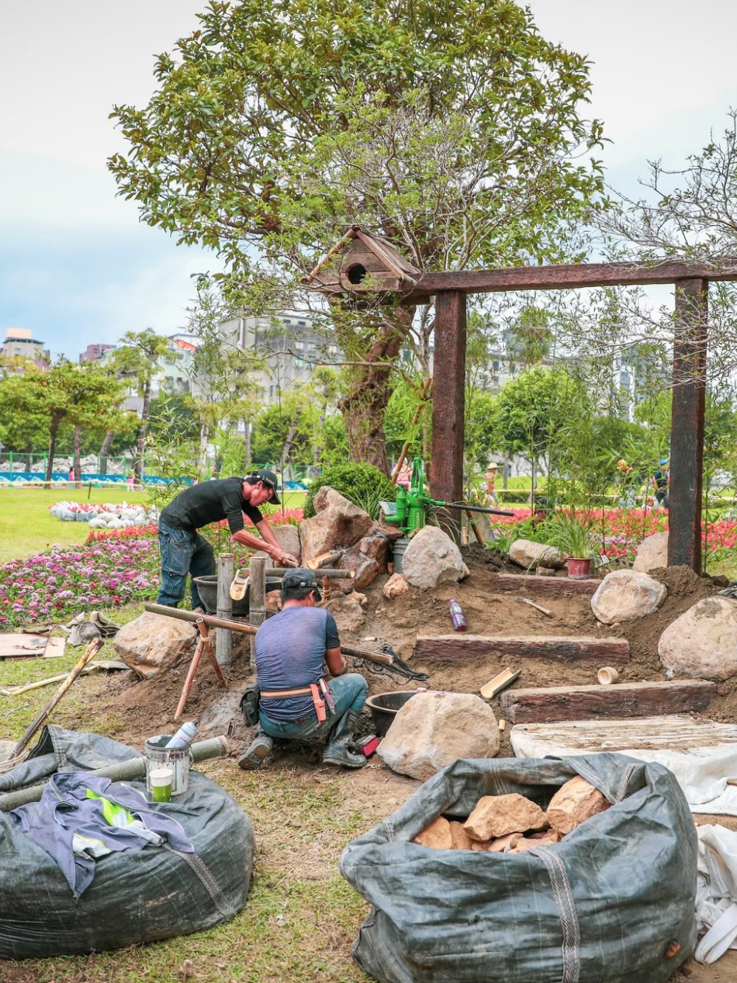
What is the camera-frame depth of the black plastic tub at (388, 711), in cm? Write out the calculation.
Edges: (411, 690), (378, 736)
Actual size parallel to the image plane ≈ 35.2 cm
Size in the image = √((411 - 378)² + (736 - 690)²) = 57 px
Focal length ≈ 830 px
Distance = focal length · actual size / size in the image = 830 · 35.2 / 57 = 512.6 cm
